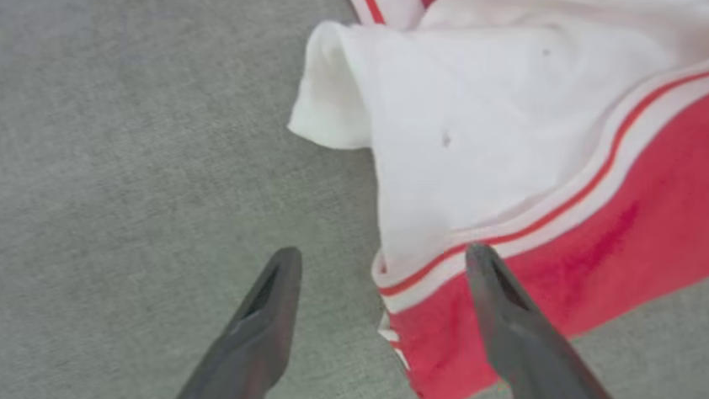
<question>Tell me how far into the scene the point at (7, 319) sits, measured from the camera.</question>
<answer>About 7.0in.</answer>
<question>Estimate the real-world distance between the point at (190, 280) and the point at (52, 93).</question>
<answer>About 4.0in.</answer>
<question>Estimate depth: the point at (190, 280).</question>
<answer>About 6.6in.</answer>
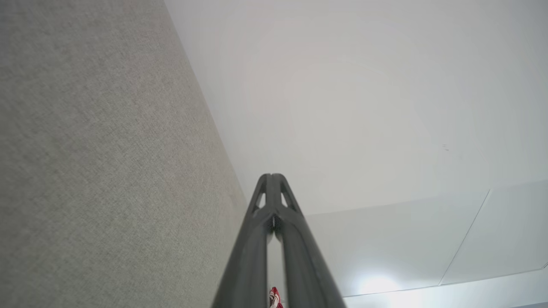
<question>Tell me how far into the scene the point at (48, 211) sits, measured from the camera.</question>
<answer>About 4.9in.</answer>
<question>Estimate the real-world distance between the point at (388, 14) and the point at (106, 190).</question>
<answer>About 21.3in.</answer>
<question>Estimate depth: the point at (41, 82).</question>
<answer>About 5.1in.</answer>
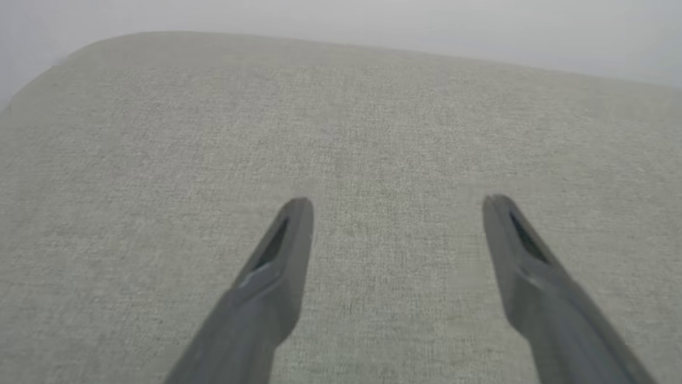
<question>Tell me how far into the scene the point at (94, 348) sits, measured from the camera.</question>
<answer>About 7.5in.</answer>
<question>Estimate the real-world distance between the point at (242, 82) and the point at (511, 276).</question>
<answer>About 12.0in.</answer>
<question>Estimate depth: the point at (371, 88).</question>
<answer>About 13.3in.</answer>
